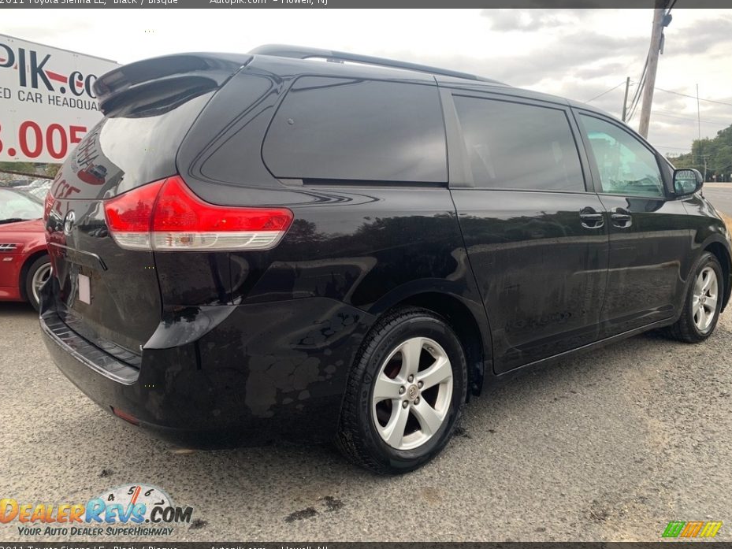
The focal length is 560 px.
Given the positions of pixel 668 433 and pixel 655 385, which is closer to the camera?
pixel 668 433

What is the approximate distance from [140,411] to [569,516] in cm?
171

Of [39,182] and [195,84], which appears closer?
[195,84]

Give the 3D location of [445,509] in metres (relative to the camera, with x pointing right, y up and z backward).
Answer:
(0.32, -0.96, -2.27)

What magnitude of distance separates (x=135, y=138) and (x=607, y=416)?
2.83 metres

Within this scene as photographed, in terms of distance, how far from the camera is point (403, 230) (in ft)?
7.74

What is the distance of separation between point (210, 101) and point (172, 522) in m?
1.64

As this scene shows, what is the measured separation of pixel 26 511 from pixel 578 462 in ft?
7.92

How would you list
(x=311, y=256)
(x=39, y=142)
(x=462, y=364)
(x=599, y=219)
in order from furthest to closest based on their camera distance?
(x=39, y=142), (x=599, y=219), (x=462, y=364), (x=311, y=256)

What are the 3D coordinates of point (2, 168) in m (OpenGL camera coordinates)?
(-6.22, 1.82, -9.57)

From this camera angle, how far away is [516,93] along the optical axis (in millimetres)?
3210

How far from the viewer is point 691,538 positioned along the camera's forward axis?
2133 mm

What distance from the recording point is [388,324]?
237 centimetres

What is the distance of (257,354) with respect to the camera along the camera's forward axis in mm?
2007

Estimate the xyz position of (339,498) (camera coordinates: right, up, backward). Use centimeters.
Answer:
(-11, -94, -234)

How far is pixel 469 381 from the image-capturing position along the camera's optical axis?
2.87m

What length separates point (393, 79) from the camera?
2612mm

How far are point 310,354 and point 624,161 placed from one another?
9.24 ft

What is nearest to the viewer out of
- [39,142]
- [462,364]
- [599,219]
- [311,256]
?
[311,256]

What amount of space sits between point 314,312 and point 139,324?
0.67 m

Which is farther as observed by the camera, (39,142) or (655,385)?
(39,142)

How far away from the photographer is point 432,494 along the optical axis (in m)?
2.39

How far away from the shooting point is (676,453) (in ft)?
9.06
